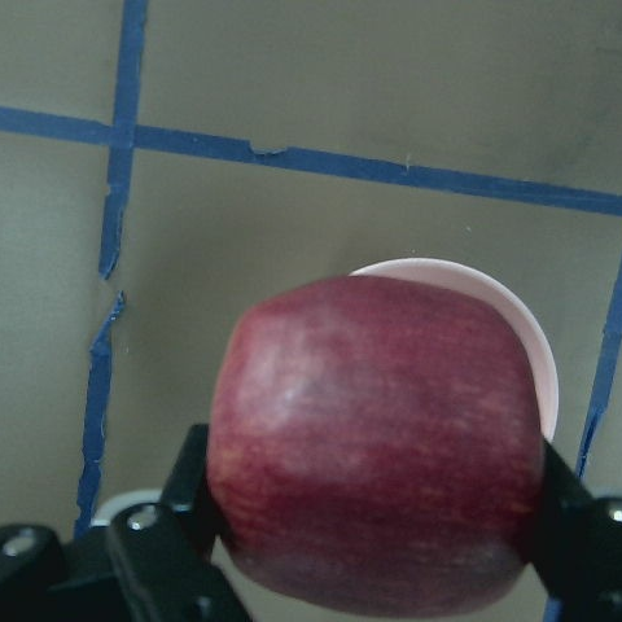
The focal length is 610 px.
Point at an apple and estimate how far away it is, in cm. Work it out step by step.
Position in the image: (376, 439)
Opposite edges: (210, 426), (542, 465)
Size in the image = √((542 - 210)² + (465 - 426)²) = 334 px
Real size ≈ 7.0 cm
Depth = focal length × real size / size in the image = 610 × 7.0 / 334 = 12.8 cm
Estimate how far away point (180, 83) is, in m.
0.26
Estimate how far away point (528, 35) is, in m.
0.27
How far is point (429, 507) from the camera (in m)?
0.12
